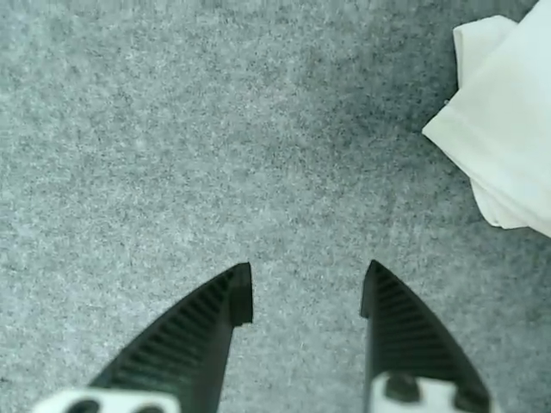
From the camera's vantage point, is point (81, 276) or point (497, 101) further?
point (81, 276)

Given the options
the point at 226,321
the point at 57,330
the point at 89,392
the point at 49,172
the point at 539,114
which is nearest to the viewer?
the point at 89,392

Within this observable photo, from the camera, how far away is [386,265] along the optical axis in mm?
214

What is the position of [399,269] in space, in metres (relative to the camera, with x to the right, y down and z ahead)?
(0.069, 0.034, 0.214)

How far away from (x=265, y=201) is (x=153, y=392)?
0.143 m

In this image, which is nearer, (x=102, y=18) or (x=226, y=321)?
(x=226, y=321)

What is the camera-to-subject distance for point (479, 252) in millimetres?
207

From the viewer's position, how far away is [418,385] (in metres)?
0.075

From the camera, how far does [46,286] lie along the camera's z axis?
9.38 inches

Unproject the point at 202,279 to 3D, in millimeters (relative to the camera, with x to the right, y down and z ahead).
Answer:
(-41, 42, 227)

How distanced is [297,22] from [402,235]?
122 mm

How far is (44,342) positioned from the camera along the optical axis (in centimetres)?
24.7

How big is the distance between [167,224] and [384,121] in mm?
131

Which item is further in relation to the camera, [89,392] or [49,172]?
[49,172]

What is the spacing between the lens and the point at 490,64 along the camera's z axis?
18.7 cm

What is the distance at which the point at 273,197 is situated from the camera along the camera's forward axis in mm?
212

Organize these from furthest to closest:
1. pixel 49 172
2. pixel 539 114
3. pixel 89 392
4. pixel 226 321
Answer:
pixel 49 172
pixel 539 114
pixel 226 321
pixel 89 392

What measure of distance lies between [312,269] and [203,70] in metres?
0.122

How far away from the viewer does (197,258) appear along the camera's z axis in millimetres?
224

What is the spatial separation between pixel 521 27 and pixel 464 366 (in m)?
0.172

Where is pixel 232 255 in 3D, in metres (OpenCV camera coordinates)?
(-0.023, 0.027, 0.222)

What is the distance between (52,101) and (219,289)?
6.51 inches

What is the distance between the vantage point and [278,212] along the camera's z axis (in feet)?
0.702
